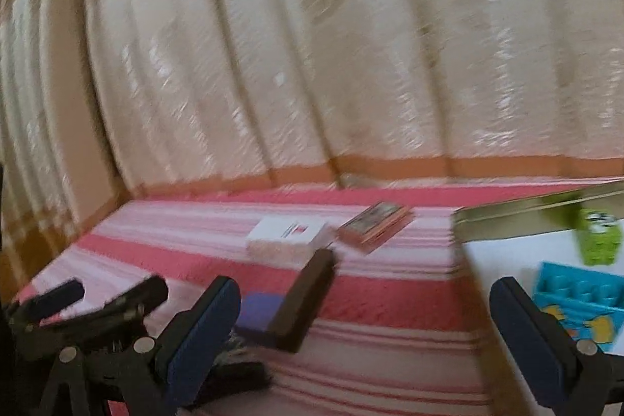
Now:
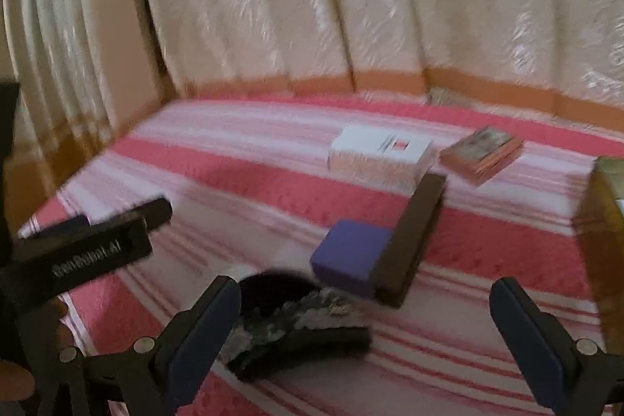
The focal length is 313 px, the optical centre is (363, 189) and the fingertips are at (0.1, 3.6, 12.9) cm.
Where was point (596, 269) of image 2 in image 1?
[467, 306]
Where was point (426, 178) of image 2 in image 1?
[315, 254]
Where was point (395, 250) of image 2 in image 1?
[286, 308]
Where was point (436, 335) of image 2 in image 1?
[324, 370]
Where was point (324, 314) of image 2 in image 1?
[232, 354]
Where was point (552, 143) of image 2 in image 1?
[443, 204]
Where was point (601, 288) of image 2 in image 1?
[473, 320]
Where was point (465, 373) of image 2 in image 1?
[347, 397]
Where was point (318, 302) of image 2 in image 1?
[228, 345]
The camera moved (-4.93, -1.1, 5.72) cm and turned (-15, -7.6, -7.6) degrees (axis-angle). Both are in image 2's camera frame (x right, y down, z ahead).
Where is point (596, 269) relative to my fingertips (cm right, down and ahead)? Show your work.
In image 1: (467, 306)
Lens distortion: too large to triangulate
Depth by eye ≈ 14.4 cm
Right of the camera ≈ 13.9 cm
Down from the camera ≈ 4.8 cm
Offset = (right, down, depth) - fingertips = (13.9, 4.8, 14.4) - (0.1, 3.6, 12.9) = (13.8, 1.2, 1.5) cm
If I closed now, would that point be between the fingertips? no
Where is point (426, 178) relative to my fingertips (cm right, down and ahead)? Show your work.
In image 1: (315, 254)
Lens distortion: small
With the camera's turn undone = (315, 254) rotated by (15, 7.6, 7.6) degrees = (355, 167)
Disparity in x = 355 - 426 = -71 px
Pixels from centre = 355 - 363 = -8 px
Depth = (focal length × move right - pixels from centre × move ahead) / disparity = (313 × (-4.93) - (-8) × 5.72) / (-71) = (-1543.09 - (-45.76)) / (-71) = -1497.33 / (-71) = 21.1 cm
Right of the camera = (x - centre x) × depth / focal length = (426 - 363) × 21.1 / 313 = 4.2 cm
Down from the camera = (y - centre y) × depth / focal length = (178 - 189) × 21.1 / 313 = -0.7 cm
Offset = (right, down, depth) - fingertips = (4.2, -0.7, 21.1) - (0.1, 3.6, 12.9) = (4.1, -4.3, 8.2) cm
If I closed now, would that point be between the fingertips? no
